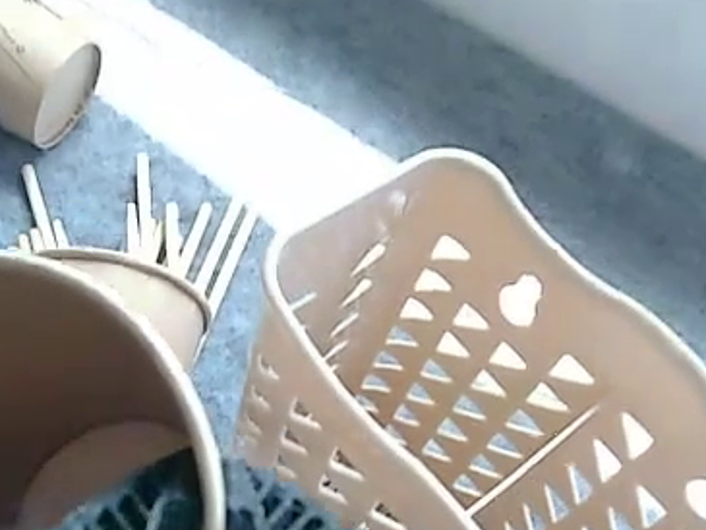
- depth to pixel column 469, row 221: 24 cm.
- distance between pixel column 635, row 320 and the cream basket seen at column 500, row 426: 7 cm.
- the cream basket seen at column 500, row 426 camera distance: 28 cm.
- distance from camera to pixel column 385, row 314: 28 cm.
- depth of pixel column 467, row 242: 25 cm.
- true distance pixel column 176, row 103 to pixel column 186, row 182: 5 cm.
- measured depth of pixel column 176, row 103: 44 cm.
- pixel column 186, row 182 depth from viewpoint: 41 cm.
